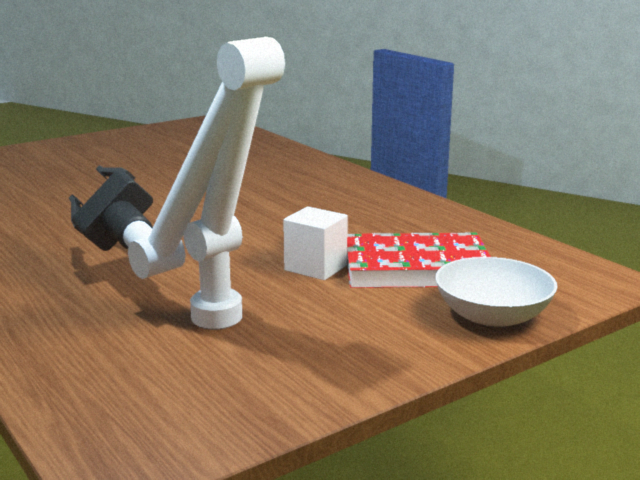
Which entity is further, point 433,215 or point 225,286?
point 433,215

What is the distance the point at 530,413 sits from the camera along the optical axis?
80.74 inches

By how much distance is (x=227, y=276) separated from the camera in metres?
1.14

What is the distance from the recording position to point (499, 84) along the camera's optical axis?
3608 millimetres

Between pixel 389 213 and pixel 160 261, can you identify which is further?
pixel 389 213

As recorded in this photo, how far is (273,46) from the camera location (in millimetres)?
972

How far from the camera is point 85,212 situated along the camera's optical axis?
1.26 m

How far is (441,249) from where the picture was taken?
52.59 inches

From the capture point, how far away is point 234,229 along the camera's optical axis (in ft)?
3.68

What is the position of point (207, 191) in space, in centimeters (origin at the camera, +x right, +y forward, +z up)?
(-14.2, 107.8, 6.1)

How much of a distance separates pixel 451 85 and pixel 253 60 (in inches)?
63.70

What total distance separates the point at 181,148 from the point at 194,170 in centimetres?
96.4

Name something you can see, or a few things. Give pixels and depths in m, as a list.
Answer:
- box (315,243): 1.282 m

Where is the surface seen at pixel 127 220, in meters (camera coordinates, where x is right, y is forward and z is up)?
(-0.270, 1.198, 0.027)

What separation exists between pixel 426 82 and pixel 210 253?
155.4 cm

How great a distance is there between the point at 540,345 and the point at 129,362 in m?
0.53

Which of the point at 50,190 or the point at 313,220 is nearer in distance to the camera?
the point at 313,220

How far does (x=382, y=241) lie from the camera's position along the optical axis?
1.37 meters
